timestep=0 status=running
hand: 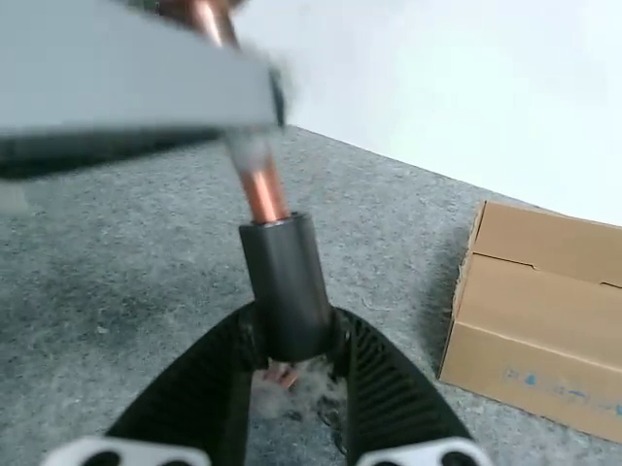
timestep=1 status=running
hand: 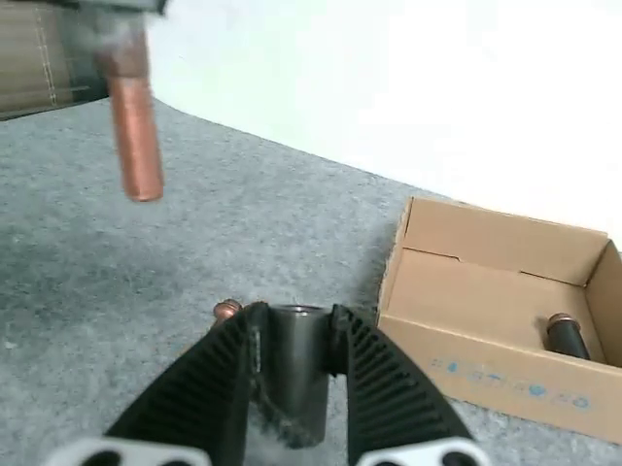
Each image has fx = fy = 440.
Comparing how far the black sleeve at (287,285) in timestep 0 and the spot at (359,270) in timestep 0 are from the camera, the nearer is the black sleeve at (287,285) in timestep 0.
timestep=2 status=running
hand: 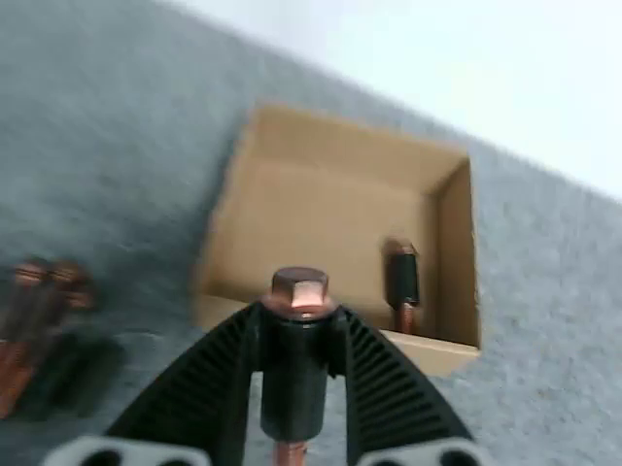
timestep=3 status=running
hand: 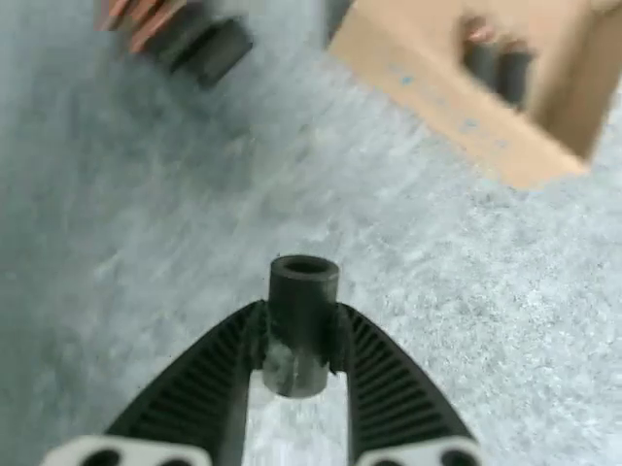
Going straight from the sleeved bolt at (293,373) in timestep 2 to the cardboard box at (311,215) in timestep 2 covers 0.210 m.
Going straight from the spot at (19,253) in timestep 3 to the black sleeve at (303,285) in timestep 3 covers 0.159 m.
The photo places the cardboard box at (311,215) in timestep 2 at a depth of 0.314 m.
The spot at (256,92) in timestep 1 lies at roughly 0.561 m from the camera.
